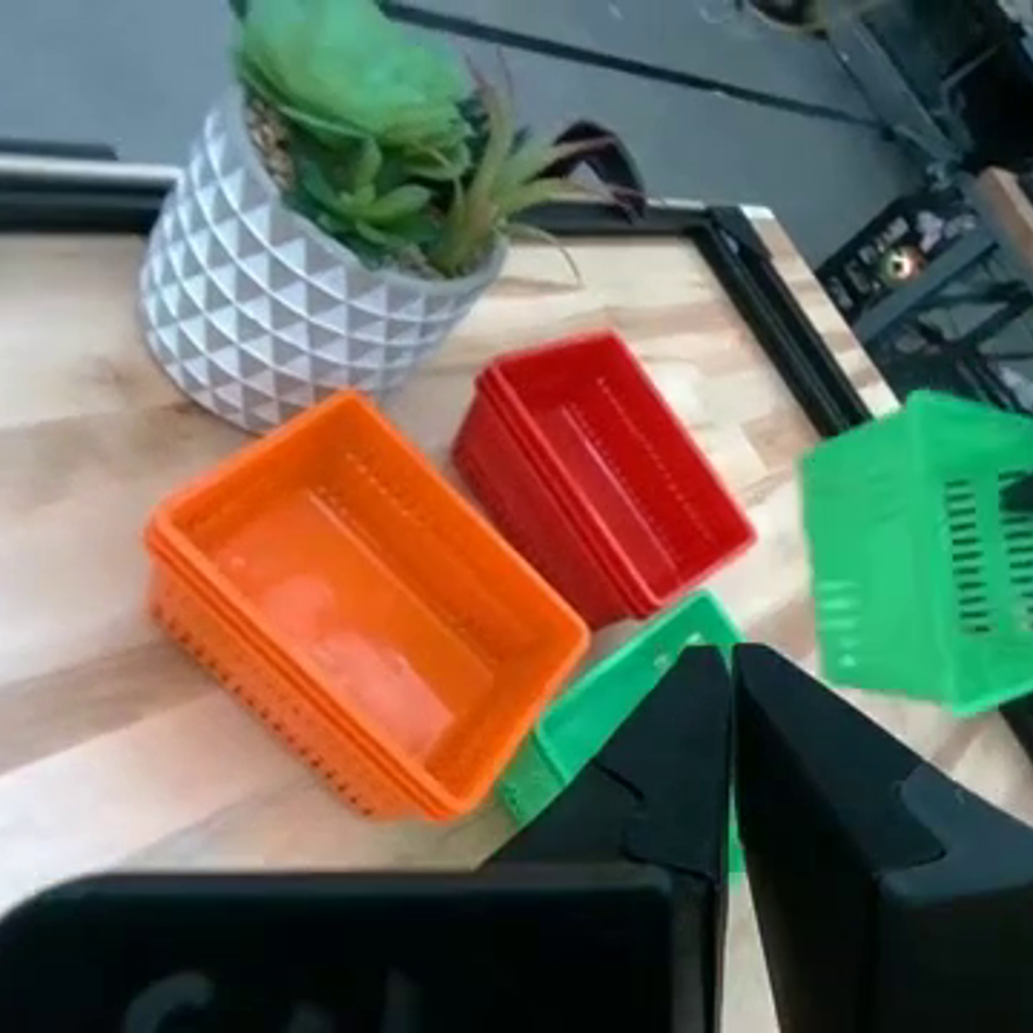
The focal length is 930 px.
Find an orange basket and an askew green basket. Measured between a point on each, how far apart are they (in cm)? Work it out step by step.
Orange basket: pixel (348, 592), depth ≈ 42.2 cm
Askew green basket: pixel (939, 572), depth ≈ 42.0 cm
Difference in the image plane ≈ 26.8 cm
Depth difference = 42.2 - 42.0 = 0.2 cm
Total distance = √(difference in the image plane² + depth difference²) = √(26.8² + 0.2²) = 26.8 cm
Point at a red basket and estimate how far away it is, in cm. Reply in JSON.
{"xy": [563, 477], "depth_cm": 46.8}
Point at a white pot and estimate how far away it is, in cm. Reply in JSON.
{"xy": [282, 325], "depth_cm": 38.2}
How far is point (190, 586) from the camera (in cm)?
32.6
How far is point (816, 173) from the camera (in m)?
3.858
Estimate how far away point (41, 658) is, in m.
0.334
